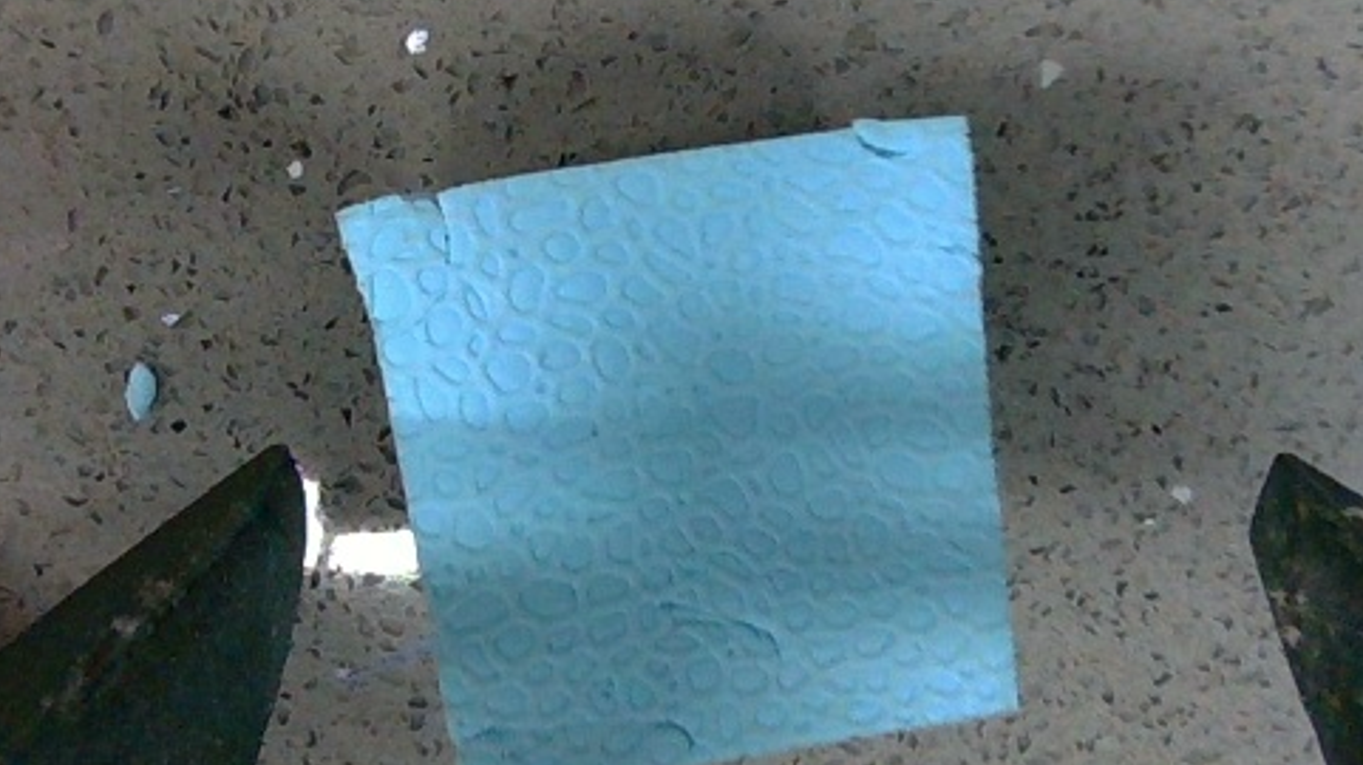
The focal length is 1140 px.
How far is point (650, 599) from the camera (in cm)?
10.4
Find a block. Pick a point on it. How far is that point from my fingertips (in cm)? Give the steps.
Where the fingertips would meet: pixel (778, 494), depth ≈ 10.2 cm
Block: pixel (687, 378), depth ≈ 10.3 cm
Forward = object depth − fingertip depth = 10.3 − 10.2 = 0.1 cm
Right of the fingertips ≈ -0.8 cm
Down from the fingertips ≈ -1.0 cm
Straight-line distance = √(forward² + right² + down²) = √(0.1² + (-0.8)² + (-1.0)²) = 1.3 cm
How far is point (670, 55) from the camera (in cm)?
16.3
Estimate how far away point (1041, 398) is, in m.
0.172
